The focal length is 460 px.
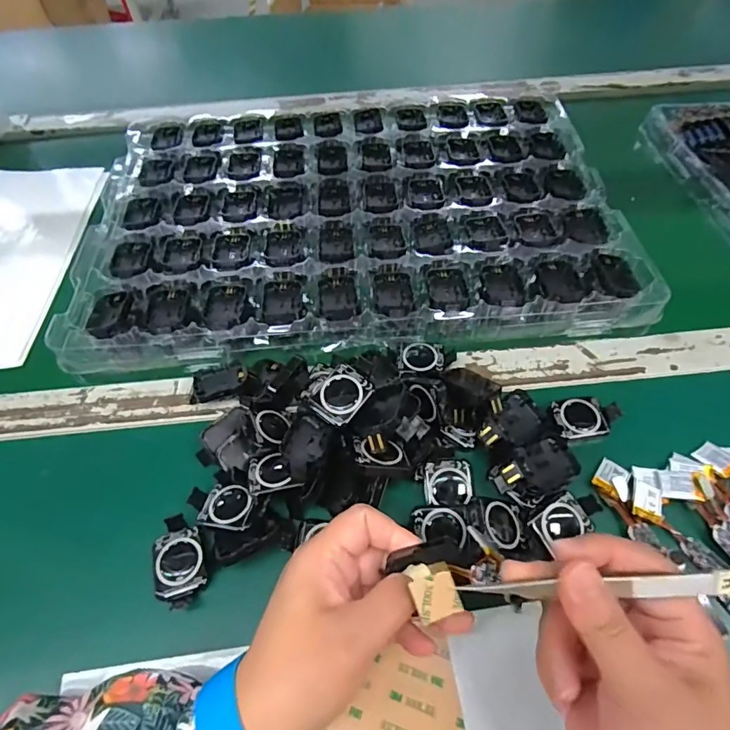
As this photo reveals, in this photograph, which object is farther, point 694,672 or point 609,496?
point 609,496

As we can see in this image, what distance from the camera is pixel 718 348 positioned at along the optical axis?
0.383 m

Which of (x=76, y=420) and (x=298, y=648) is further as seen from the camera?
(x=76, y=420)

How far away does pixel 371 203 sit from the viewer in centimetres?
45.6

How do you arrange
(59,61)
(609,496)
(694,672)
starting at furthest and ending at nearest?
(59,61) > (609,496) > (694,672)

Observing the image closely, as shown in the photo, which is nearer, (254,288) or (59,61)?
(254,288)

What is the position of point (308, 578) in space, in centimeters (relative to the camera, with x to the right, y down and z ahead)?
(-2.7, 10.3, 22.3)

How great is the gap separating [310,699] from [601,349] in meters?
0.330

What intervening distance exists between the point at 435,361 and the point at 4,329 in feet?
1.627

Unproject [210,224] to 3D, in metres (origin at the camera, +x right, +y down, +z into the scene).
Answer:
(-0.148, -0.135, 0.441)

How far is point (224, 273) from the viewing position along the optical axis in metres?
0.407

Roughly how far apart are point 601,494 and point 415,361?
163 millimetres

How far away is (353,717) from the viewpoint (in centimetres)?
25.2

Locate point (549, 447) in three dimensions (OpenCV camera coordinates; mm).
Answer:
(126, 56, 315)

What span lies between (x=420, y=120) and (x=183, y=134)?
0.894 ft

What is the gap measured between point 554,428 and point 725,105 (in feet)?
1.711

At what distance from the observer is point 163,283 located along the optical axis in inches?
15.64

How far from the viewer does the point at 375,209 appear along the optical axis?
0.451 metres

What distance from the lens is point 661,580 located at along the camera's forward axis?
0.196 meters

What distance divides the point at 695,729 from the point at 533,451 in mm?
164

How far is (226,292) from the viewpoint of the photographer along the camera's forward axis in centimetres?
39.4

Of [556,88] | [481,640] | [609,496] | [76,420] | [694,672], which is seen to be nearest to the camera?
[694,672]

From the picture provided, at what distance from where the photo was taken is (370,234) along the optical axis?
1.416 feet
